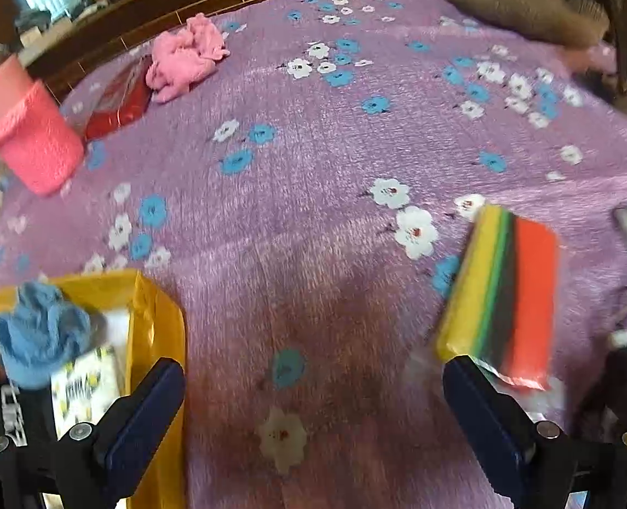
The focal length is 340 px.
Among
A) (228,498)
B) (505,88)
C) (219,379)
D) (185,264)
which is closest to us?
(228,498)

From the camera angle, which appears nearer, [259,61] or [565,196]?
[565,196]

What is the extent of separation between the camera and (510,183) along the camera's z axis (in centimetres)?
17.5

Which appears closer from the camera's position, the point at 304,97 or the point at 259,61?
the point at 304,97

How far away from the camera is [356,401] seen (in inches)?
5.08

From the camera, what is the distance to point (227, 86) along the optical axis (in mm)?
286

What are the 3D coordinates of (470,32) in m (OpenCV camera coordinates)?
(0.175, -0.251, 0.294)

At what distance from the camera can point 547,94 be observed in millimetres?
216

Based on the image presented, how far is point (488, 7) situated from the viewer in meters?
0.301

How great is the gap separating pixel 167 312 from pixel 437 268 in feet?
0.423

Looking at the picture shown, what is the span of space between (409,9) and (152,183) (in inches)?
14.96

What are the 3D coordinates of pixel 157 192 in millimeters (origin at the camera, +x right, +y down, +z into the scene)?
(-110, -45, 222)

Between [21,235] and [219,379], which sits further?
[21,235]

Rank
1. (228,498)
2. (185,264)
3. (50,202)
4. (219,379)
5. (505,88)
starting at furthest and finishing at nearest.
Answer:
(50,202)
(505,88)
(185,264)
(219,379)
(228,498)

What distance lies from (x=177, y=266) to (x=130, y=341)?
0.069 meters

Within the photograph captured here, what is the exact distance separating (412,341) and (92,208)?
9.94 inches

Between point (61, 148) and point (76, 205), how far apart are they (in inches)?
2.84

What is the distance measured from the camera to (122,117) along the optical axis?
0.291m

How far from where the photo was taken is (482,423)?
7.5 centimetres

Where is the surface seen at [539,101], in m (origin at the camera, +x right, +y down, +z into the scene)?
(0.182, -0.126, 0.213)

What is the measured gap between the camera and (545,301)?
0.397ft

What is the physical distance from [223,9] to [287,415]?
3.436 feet

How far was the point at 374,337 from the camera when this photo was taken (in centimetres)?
14.2
